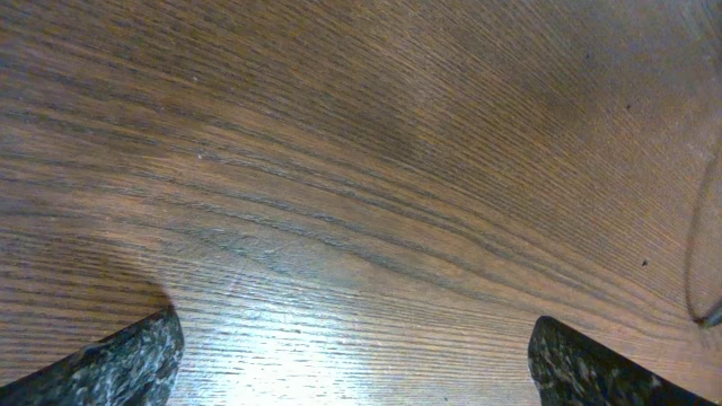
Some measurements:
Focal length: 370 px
What's the depth to the point at <240, 182>? -> It's 0.098 metres away.
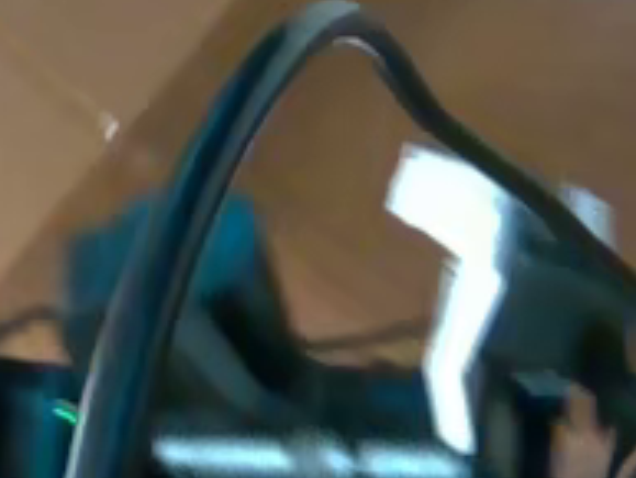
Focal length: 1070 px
What's the depth to the point at <357, 126>? -> It's 0.834 metres away.
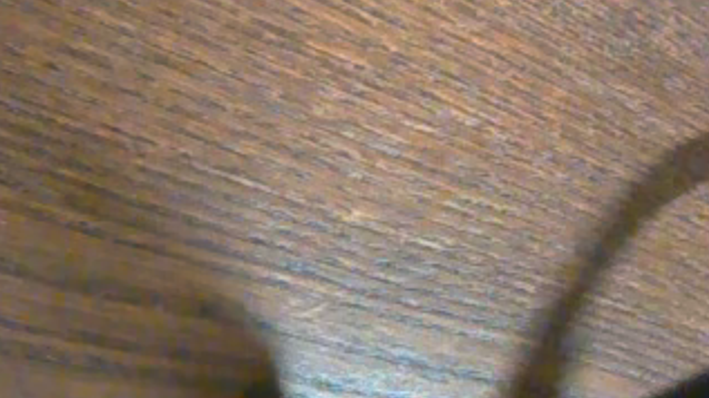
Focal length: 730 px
What's the depth to the point at <631, 343>? -> It's 0.125 metres away.
